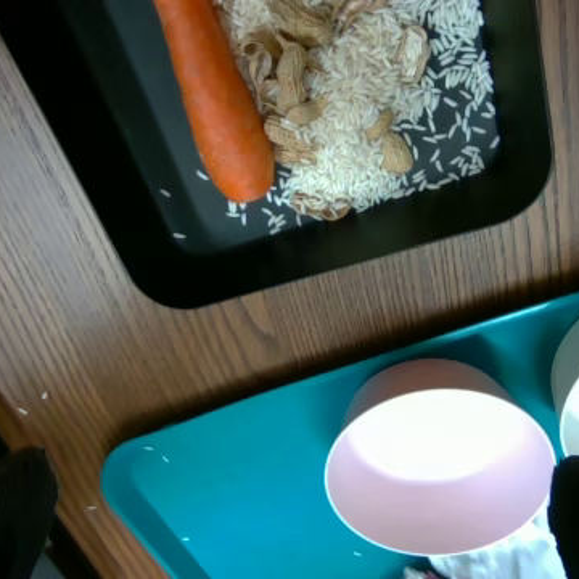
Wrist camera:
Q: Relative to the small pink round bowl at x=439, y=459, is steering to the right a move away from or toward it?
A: toward
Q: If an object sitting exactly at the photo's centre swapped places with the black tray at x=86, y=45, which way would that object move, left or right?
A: left
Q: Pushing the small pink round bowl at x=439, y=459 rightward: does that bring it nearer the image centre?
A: no
